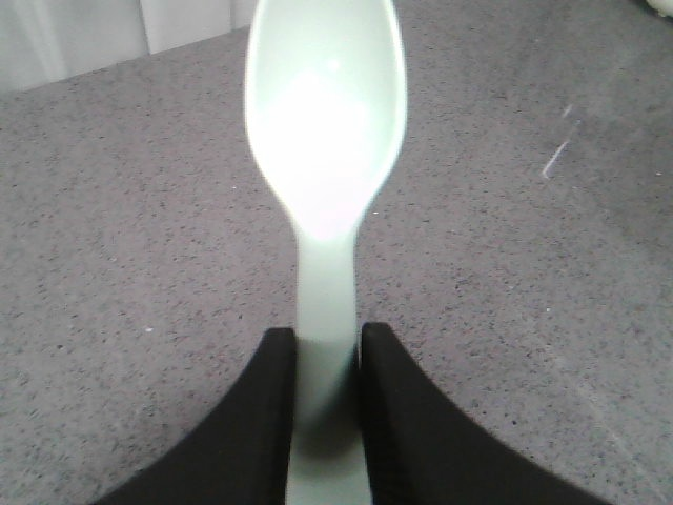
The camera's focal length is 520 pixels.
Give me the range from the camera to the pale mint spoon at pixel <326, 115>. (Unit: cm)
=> 15.2 centimetres
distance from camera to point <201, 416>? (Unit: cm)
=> 37.9 centimetres
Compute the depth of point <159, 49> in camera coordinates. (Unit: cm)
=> 57.9 centimetres
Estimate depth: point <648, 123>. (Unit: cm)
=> 58.4 centimetres
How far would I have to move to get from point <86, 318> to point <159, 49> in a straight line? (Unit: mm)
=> 316 millimetres
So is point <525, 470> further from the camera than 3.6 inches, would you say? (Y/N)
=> N
